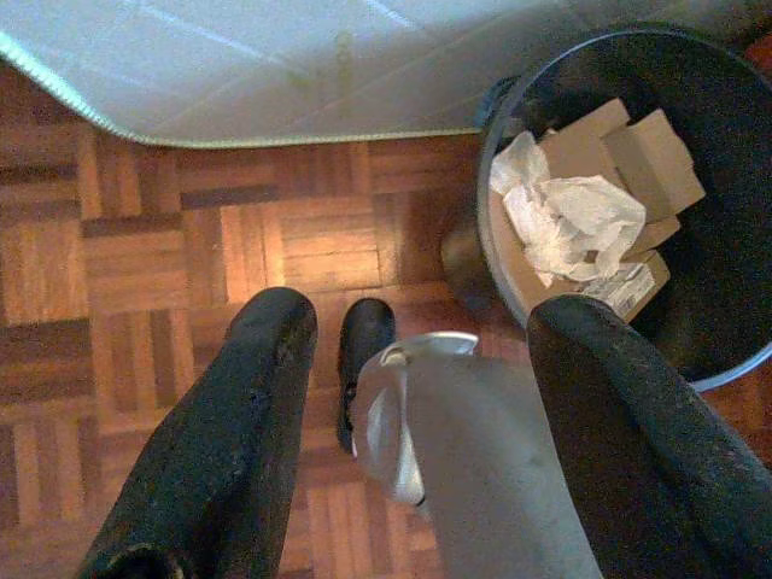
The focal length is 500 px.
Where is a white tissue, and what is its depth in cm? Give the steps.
Location: (563, 220)
Opposite edges: (528, 260), (578, 177)
Apparent span = sqrt((578 - 528)^2 + (260 - 177)^2) = 97 px
Real span: about 10.3 cm
Distance from the camera = focal length * real span / apparent span = 500 * 10.3 / 97 = 53.1 cm
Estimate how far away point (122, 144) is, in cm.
63.3
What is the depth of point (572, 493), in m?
0.087
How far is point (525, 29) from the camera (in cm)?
43.7
